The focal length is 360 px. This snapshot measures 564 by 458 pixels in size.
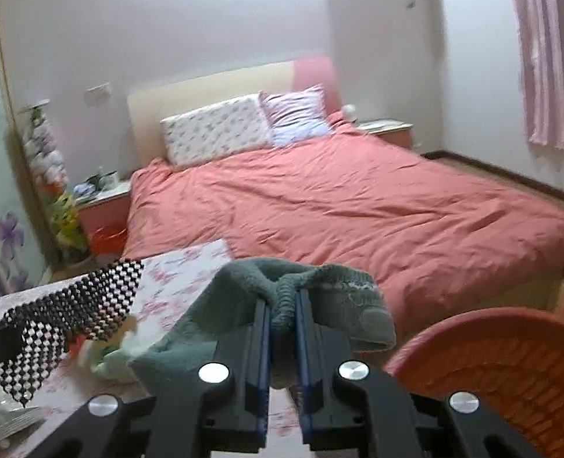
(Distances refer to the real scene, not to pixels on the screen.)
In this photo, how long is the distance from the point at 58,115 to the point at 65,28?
632 millimetres

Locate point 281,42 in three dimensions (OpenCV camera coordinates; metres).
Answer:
(-0.007, -1.361, 2.369)

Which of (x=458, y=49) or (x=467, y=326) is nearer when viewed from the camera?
(x=467, y=326)

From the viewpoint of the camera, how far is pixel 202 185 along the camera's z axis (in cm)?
183.4

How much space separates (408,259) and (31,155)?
2342 mm

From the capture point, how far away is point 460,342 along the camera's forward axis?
0.340 metres

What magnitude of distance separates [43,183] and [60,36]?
3.453 feet

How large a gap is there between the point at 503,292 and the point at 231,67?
7.289ft

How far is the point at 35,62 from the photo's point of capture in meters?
1.872

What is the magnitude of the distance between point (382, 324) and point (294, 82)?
2.526m

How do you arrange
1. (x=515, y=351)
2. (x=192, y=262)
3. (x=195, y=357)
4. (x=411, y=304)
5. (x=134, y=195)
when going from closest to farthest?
1. (x=195, y=357)
2. (x=515, y=351)
3. (x=192, y=262)
4. (x=411, y=304)
5. (x=134, y=195)

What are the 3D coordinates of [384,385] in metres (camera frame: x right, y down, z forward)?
(0.024, 0.037, 0.076)

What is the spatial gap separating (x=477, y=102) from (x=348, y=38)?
1.200 meters

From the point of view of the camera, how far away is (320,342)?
97 millimetres

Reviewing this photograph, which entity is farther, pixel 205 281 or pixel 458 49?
pixel 458 49

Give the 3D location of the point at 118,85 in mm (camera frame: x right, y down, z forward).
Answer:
(-1135, -987, 2145)

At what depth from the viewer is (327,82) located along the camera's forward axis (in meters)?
2.468

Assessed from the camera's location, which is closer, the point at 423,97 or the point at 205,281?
the point at 205,281

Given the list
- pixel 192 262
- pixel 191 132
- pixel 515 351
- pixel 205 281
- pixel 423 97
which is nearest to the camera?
pixel 515 351

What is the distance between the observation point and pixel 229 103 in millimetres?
2239

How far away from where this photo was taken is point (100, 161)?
7.499ft

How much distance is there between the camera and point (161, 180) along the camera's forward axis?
1.986 metres

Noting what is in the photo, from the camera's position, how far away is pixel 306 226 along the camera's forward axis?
3.930 feet
